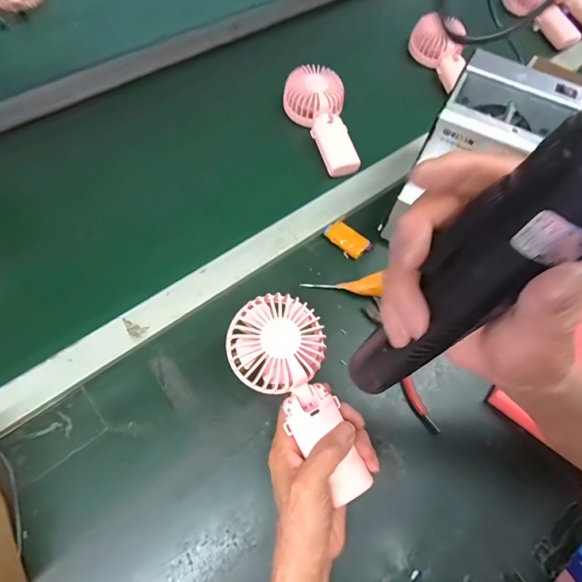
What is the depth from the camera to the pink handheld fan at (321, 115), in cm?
54.5
